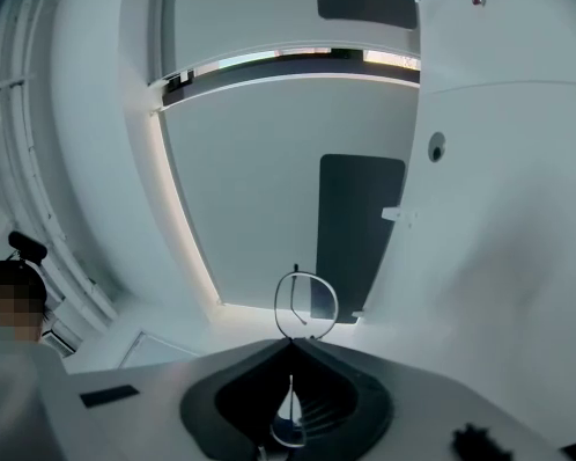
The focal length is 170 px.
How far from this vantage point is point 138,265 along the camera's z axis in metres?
1.016

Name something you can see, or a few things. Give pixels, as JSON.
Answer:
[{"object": "glasses", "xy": [304, 306]}]

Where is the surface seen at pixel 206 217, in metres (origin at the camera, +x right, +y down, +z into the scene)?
(-0.431, -0.076, 0.884)

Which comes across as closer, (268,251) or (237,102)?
(237,102)

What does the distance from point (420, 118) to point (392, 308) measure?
21.78 inches

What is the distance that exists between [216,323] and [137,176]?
3.575 ft

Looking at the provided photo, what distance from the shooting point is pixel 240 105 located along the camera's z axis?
0.600 m

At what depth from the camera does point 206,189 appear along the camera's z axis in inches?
31.56

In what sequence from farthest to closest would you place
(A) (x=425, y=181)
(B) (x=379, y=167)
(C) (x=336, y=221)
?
(C) (x=336, y=221), (B) (x=379, y=167), (A) (x=425, y=181)

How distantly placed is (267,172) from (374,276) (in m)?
0.610

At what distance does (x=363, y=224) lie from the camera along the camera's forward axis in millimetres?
541

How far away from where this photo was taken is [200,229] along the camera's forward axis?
3.061 ft

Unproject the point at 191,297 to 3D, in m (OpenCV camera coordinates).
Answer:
(-0.659, 0.436, 1.041)

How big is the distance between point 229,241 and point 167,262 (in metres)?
0.412

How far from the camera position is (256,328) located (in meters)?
1.105

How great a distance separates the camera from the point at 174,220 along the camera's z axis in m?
0.871

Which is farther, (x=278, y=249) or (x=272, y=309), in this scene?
(x=272, y=309)

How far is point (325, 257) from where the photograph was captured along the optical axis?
2.087 ft
